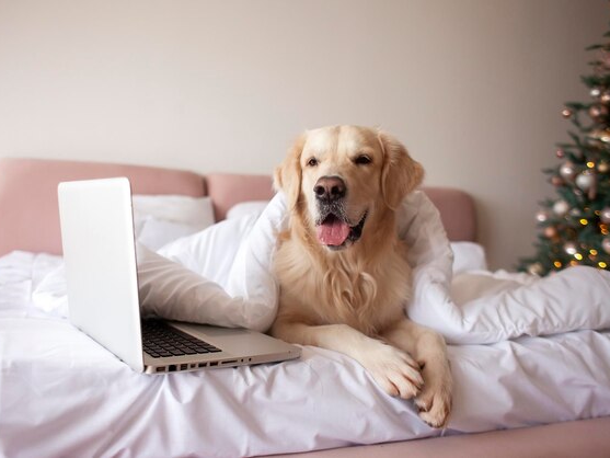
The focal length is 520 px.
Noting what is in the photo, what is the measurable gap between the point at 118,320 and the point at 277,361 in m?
0.33

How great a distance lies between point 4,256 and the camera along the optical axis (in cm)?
237

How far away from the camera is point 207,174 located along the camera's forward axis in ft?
10.0

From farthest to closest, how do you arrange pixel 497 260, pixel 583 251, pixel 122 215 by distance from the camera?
pixel 497 260, pixel 583 251, pixel 122 215

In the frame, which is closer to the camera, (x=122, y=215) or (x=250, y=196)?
(x=122, y=215)

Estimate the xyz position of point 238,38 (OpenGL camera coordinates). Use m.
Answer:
(-0.39, 1.12, -3.06)

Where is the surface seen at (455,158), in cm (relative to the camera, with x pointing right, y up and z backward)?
(106, 50, -361)

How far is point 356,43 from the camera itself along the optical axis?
10.8ft

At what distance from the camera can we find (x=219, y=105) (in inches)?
121

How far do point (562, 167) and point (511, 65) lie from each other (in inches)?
39.2

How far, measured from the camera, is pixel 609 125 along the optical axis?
290 centimetres

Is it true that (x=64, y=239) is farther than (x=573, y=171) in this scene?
No

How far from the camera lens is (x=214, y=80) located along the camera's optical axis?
3.04 metres

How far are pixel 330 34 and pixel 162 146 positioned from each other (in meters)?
1.26

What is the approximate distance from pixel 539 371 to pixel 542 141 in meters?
3.06

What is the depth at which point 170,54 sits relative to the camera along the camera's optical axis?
9.65 ft

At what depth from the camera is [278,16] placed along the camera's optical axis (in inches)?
123

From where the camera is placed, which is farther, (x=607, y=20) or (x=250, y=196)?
(x=607, y=20)

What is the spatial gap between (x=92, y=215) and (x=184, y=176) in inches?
74.3

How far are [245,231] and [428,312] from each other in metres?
0.81

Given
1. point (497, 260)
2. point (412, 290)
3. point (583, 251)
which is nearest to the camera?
point (412, 290)

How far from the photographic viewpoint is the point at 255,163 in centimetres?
317

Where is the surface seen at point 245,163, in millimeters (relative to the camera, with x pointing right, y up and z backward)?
(-361, 399, -3159)
